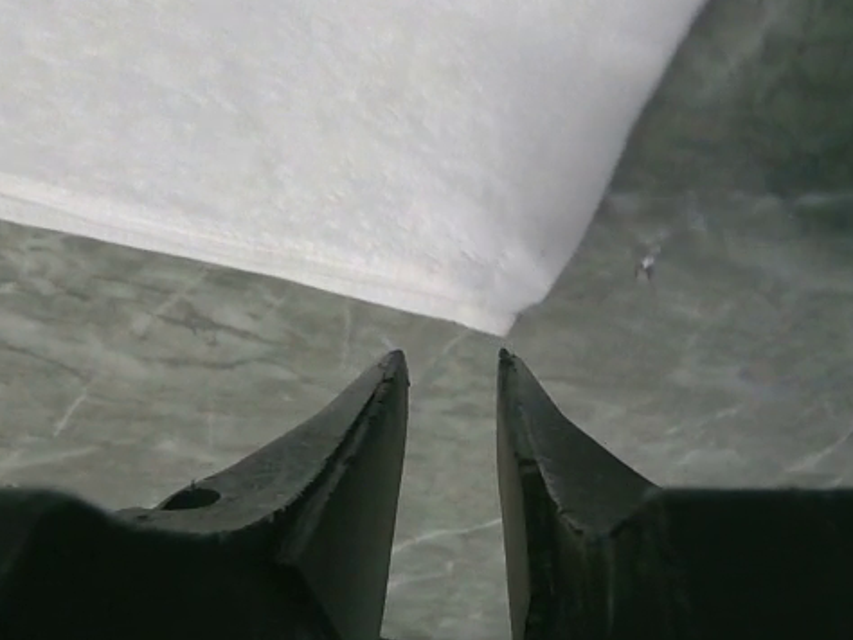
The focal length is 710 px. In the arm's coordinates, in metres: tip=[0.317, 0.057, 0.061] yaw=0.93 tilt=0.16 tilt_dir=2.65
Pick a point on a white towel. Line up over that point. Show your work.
White towel: pixel (350, 74)
Spot straight below the gripper: (461, 228)
Gap right in the image ≈ -0.024 m
Gap up in the image ≈ 0.043 m
Image right, in the arm's axes = (cos(yaw), sin(yaw)) = (cos(0.93), sin(0.93)) = (0.598, 0.802)
Image up, in the arm's axes = (-sin(yaw), cos(yaw)) = (-0.802, 0.598)
Move = gap right × image right + gap up × image up = -0.024 × (0.598, 0.802) + 0.043 × (-0.802, 0.598) = (-0.049, 0.006) m
Target = tip + move = (0.317, 0.057) + (-0.049, 0.006) = (0.268, 0.063) m
Distance to move = √((-0.049)² + 0.006²) = 0.049 m
Lined up before moving (within 0.02 m)? 0.049 ≥ 0.02, so no
